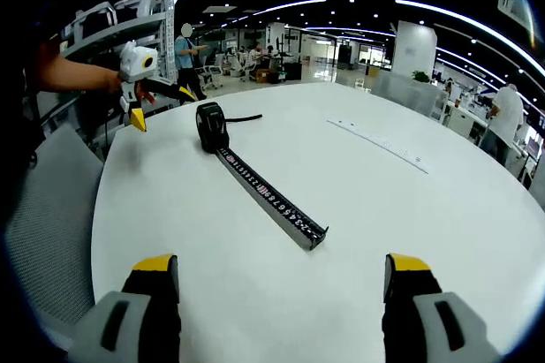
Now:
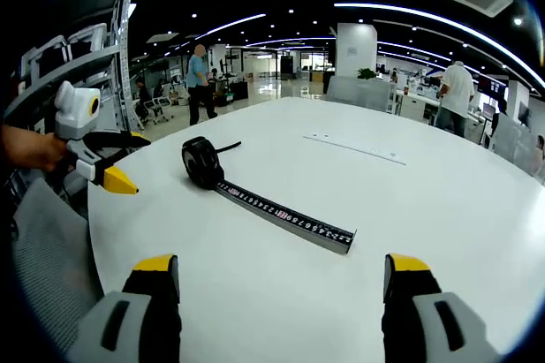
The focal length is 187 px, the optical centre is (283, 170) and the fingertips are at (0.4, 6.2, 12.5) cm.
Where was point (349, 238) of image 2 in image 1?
[318, 233]
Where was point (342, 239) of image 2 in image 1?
[310, 233]
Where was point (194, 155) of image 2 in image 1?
[203, 118]
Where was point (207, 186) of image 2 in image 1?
[209, 149]
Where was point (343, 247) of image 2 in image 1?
[307, 242]
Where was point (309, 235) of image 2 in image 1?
[279, 218]
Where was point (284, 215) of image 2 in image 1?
[264, 190]
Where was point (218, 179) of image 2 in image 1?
[222, 145]
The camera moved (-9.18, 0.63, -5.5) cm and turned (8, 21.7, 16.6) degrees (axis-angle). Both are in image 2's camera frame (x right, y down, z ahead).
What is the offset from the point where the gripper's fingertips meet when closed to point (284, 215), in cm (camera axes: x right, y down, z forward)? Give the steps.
Same point in image 1: (264, 190)
Lens distortion: small
Corrected for the turn = (264, 190) rotated by (-8, -21.7, -16.6) degrees = (197, 237)
Disparity in x = 197 - 284 = -87 px
Pixels from centre = 197 - 283 = -86 px
Depth = (focal length · move right - pixels from centre · move ahead) / disparity = (187 · (-9.18) - (-86) · (-5.5)) / (-87) = (-1716.66 - 473) / (-87) = -2189.66 / (-87) = 25.2 cm
Right of the camera ≈ 0.2 cm
Down from the camera ≈ 6.2 cm
From the fingertips = (right, down, depth) - fingertips = (0.2, 6.2, 25.2) - (0.4, 6.2, 12.5) = (-0.2, 0.0, 12.7) cm
Would the fingertips close on that exact spot? no
